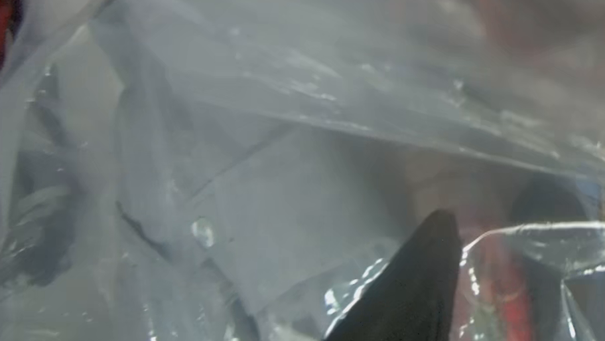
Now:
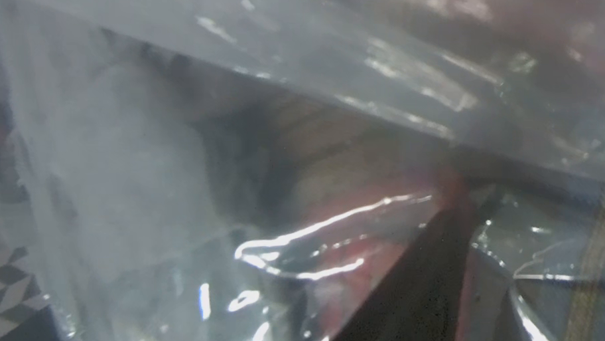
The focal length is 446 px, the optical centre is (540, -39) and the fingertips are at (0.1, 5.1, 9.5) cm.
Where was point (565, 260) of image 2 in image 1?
[601, 264]
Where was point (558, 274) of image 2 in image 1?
[597, 276]
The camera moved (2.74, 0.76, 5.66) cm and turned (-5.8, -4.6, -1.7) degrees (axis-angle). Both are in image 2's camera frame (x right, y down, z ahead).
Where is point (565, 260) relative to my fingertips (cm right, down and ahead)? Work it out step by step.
In image 1: (601, 264)
Lens distortion: small, but non-square pixels can throw off triangulation
Depth by eye ≈ 12.0 cm
Right of the camera ≈ 0.7 cm
Down from the camera ≈ 7.5 cm
From the fingertips = (right, down, depth) − fingertips = (0.7, 7.5, 12.0) − (0.1, 5.1, 9.5) = (0.6, 2.4, 2.5) cm
If I closed now, would that point be between the fingertips? no
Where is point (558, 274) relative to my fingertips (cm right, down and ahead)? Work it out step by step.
In image 1: (597, 276)
Lens distortion: small
Corrected for the turn = (597, 276) rotated by (5.8, 4.6, 1.7) degrees = (621, 218)
Shift in x = 621 − 558 = 63 px
Pixels from centre = 621 − 540 = 81 px
Depth = (focal length × move right − pixels from centre × move ahead) / shift = (446 × 2.74 − 81 × 5.66) / 63 = (1222.04 − 458.46) / 63 = 763.58 / 63 = 12.1 cm
Right of the camera ≈ 0.5 cm
Down from the camera ≈ 7.9 cm
From the fingertips = (right, down, depth) − fingertips = (0.5, 7.9, 12.1) − (0.1, 5.1, 9.5) = (0.4, 2.8, 2.6) cm
If I closed now, would that point be between the fingertips? no
